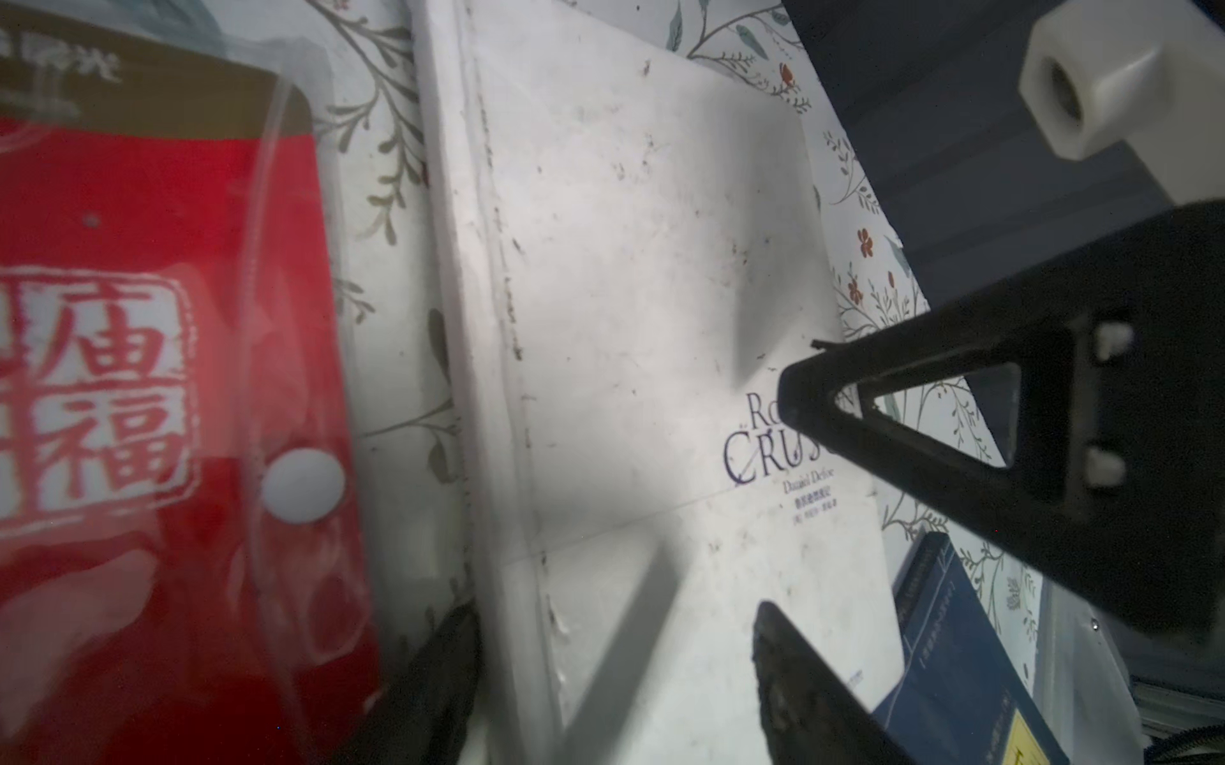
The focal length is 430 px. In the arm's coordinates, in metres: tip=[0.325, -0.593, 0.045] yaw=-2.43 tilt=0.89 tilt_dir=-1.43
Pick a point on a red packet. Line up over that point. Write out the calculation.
Red packet: at (133, 332)
Spot straight below the gripper: (601, 627)
Error right in the image ≈ -0.085 m
Error up in the image ≈ 0.051 m
Image right, in the arm's axes = (cos(yaw), sin(yaw)) = (cos(-2.43), sin(-2.43)) = (-0.757, -0.653)
Image up, in the arm's axes = (-sin(yaw), cos(yaw)) = (0.653, -0.757)
Move = error right · image right + error up · image up = -0.085 · (-0.757, -0.653) + 0.051 · (0.653, -0.757) = (0.098, 0.017) m
Target = tip + move = (0.325, -0.593) + (0.098, 0.017) = (0.423, -0.576) m
Distance to move = √(0.098² + 0.017²) = 0.099 m
Lined up already (within 0.02 m)? 0.099 ≥ 0.02, so no
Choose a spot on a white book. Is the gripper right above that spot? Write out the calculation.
White book: at (630, 298)
Spot straight below the gripper: (601, 627)
Error right in the image ≈ 0.008 m
Error up in the image ≈ 0.076 m
Image right, in the arm's axes = (cos(yaw), sin(yaw)) = (cos(-2.43), sin(-2.43)) = (-0.757, -0.653)
Image up, in the arm's axes = (-sin(yaw), cos(yaw)) = (0.653, -0.757)
Move = error right · image right + error up · image up = 0.008 · (-0.757, -0.653) + 0.076 · (0.653, -0.757) = (0.044, -0.063) m
Target = tip + move = (0.325, -0.593) + (0.044, -0.063) = (0.369, -0.656) m
Distance to move = √(0.044² + (-0.063)²) = 0.077 m
Lined up (within 0.02 m)? 0.077 ≥ 0.02, so no
